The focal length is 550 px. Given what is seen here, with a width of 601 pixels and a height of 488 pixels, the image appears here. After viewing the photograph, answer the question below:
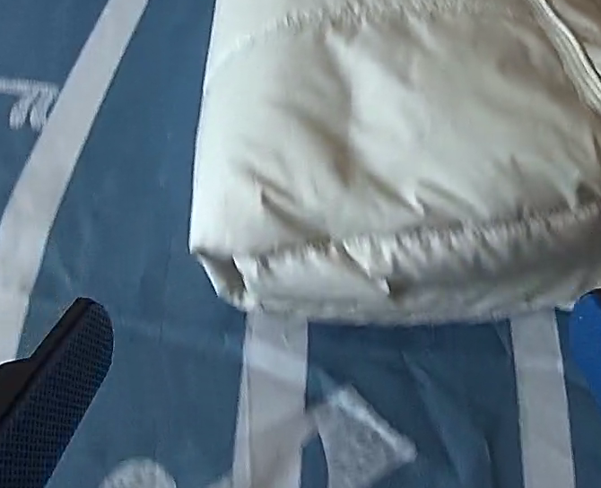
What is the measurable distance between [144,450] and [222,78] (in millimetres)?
153

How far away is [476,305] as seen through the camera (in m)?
0.218

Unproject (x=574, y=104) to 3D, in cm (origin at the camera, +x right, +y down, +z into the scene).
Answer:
(9.5, -4.6, 17.2)

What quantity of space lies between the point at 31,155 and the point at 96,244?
6.7 centimetres

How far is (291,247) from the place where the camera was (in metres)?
0.185

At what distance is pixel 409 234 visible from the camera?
0.178 m

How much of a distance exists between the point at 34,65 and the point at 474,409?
12.17 inches

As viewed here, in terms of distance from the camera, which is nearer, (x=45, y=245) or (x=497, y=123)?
(x=497, y=123)

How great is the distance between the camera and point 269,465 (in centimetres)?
22.0

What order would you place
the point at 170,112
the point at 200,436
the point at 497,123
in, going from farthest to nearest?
the point at 170,112 → the point at 200,436 → the point at 497,123

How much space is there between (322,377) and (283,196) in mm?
96

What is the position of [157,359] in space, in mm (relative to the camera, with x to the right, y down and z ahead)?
(-62, 51, 235)

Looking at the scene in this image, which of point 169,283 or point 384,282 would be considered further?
point 169,283

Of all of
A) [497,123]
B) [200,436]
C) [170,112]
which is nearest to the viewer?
[497,123]

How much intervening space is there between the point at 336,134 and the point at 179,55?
0.184m

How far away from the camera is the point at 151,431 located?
0.219 metres

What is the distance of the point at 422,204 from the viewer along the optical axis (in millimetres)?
177

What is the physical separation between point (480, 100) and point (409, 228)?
48mm

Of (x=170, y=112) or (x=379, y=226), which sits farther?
(x=170, y=112)

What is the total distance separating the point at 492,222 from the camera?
17.6 cm

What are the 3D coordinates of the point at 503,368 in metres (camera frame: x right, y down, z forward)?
(0.096, 0.063, 0.254)

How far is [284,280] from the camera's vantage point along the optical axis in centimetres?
19.5

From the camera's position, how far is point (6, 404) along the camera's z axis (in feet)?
0.259
